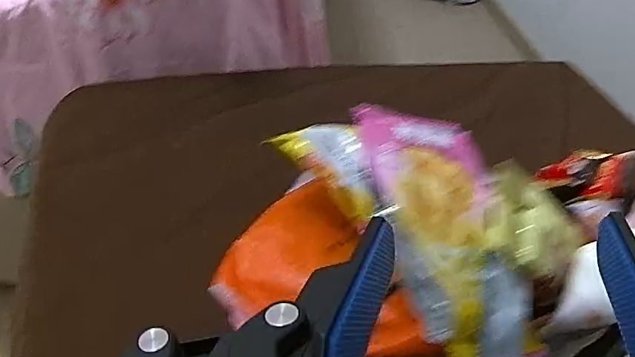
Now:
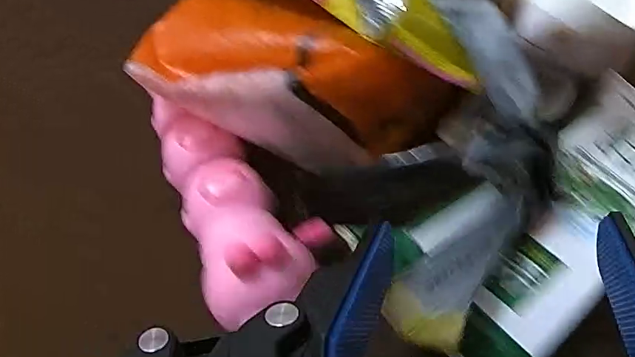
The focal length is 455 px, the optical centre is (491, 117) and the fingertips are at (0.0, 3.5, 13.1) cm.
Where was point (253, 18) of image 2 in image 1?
[325, 254]
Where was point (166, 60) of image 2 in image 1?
[245, 278]
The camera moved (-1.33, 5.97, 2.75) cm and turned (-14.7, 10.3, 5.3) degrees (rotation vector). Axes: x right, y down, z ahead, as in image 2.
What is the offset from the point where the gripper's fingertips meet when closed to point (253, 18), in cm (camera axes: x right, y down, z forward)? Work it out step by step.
Match in image 1: (325, 254)
Lens distortion: too large to triangulate
Estimated depth: about 14.7 cm
Right of the camera: about -8.7 cm
Down from the camera: about -3.6 cm
From the fingertips = (right, down, depth) - fingertips = (-8.7, -3.6, 14.7) - (0.0, 3.5, 13.1) = (-8.7, -7.1, 1.6) cm
Between the fingers? no
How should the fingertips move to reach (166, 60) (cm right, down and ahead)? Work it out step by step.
Match in image 1: (245, 278)
Lens distortion: too large to triangulate
Estimated depth: about 12.8 cm
Right of the camera: about -11.3 cm
Down from the camera: about -2.0 cm
From the fingertips = (right, down, depth) - fingertips = (-11.3, -2.0, 12.8) - (0.0, 3.5, 13.1) = (-11.3, -5.5, -0.3) cm
Between the fingers? no
